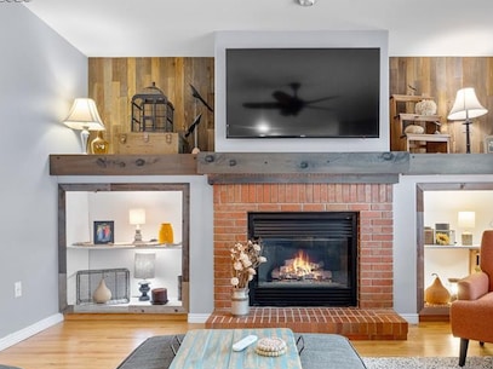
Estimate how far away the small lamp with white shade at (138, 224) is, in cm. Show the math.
Opposite edges: (137, 208), (137, 244)
Real span ≈ 34.1 cm
Span in pixels = 244 − 208 = 36 px
Focal length ≈ 400 px
Distance = focal length × real span ÷ span in pixels = 400 × 34.1 ÷ 36 = 378.9 cm
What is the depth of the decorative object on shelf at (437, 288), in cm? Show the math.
Opposite edges: (436, 274), (436, 305)
Real span ≈ 29.0 cm
Span in pixels = 305 − 274 = 31 px
Distance = focal length × real span ÷ span in pixels = 400 × 29.0 ÷ 31 = 374.2 cm
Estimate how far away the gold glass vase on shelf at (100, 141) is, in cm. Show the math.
Opposite edges: (99, 131), (99, 154)
Real span ≈ 22.5 cm
Span in pixels = 154 − 131 = 23 px
Distance = focal length × real span ÷ span in pixels = 400 × 22.5 ÷ 23 = 391.3 cm
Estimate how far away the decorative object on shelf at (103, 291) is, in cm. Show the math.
Opposite edges: (102, 278), (102, 304)
Real span ≈ 23.3 cm
Span in pixels = 304 − 278 = 26 px
Distance = focal length × real span ÷ span in pixels = 400 × 23.3 ÷ 26 = 358.5 cm
